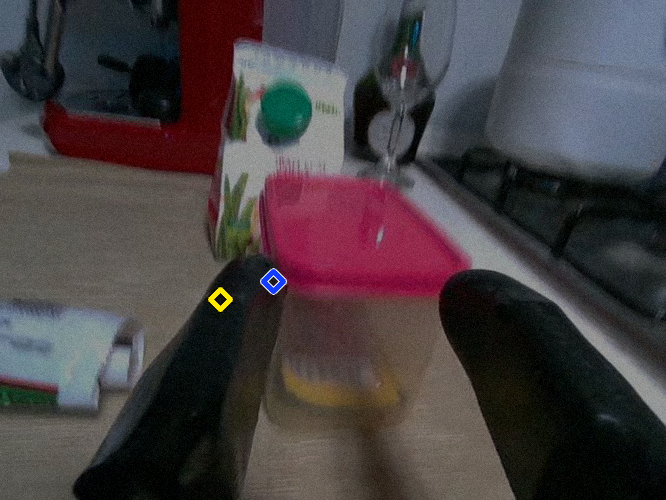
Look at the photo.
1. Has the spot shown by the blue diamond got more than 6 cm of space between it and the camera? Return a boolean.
true
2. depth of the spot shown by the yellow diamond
Somewhere near 7.6 cm.
